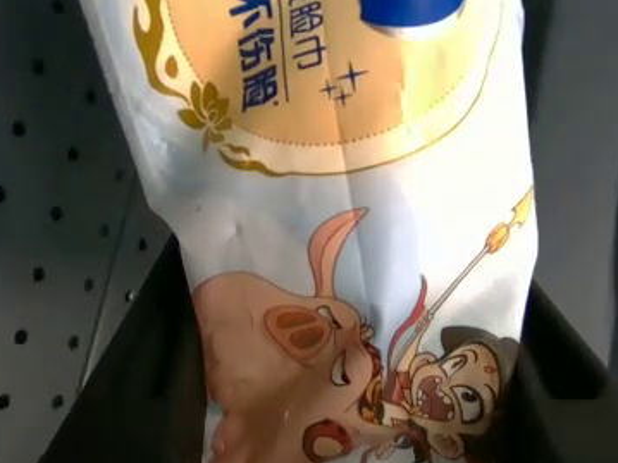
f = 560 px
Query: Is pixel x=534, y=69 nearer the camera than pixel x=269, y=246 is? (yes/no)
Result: no
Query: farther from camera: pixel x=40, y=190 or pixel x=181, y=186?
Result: pixel x=40, y=190
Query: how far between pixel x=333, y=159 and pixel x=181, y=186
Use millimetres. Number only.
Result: 26
